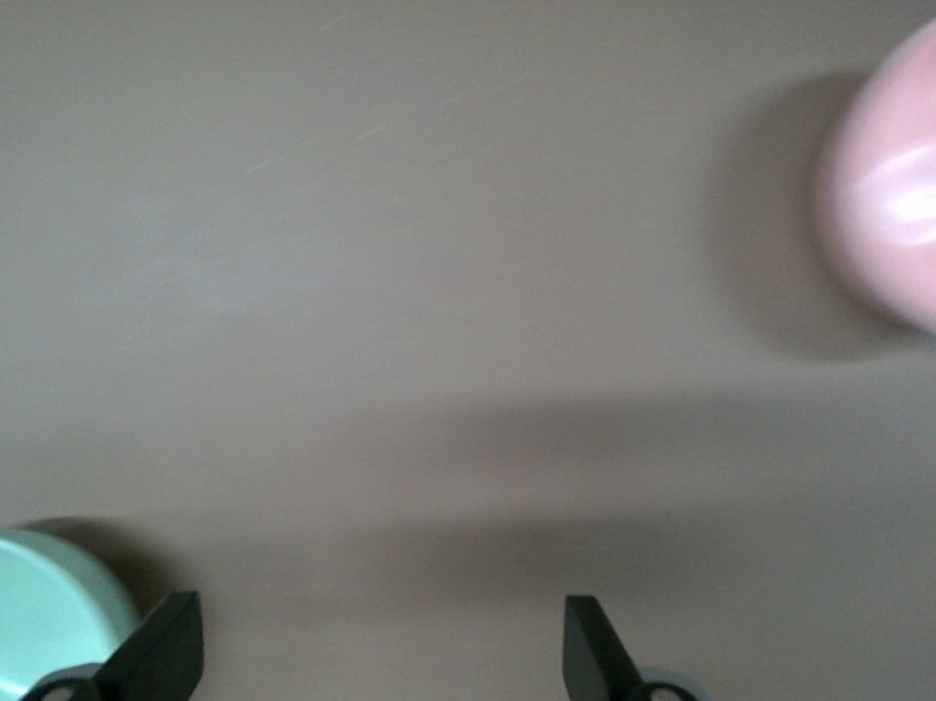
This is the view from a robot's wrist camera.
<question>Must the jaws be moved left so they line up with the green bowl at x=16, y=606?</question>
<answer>Yes.</answer>
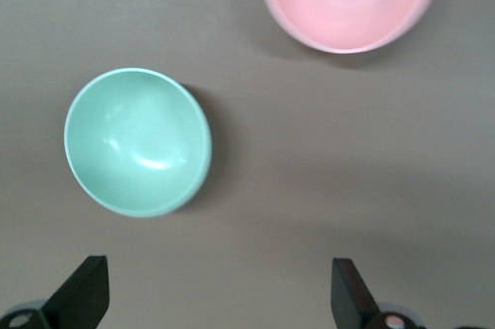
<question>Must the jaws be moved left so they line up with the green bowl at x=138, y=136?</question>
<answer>Yes.</answer>
